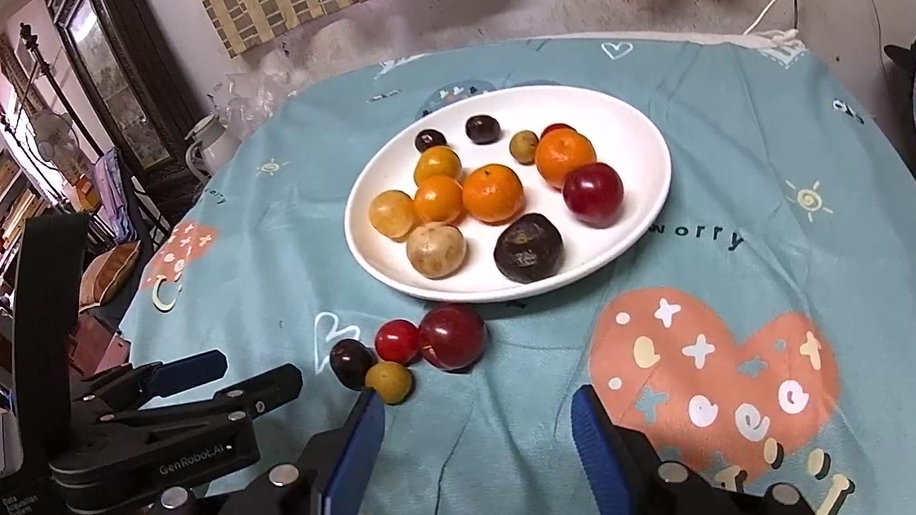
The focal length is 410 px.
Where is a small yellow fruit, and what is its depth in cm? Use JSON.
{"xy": [388, 378], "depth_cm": 22.6}
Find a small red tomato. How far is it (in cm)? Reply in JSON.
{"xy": [396, 342], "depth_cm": 23.7}
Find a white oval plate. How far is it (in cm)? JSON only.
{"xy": [626, 140], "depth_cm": 29.6}
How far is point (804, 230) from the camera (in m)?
0.211
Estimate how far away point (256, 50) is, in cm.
104.0
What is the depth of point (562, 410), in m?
0.206
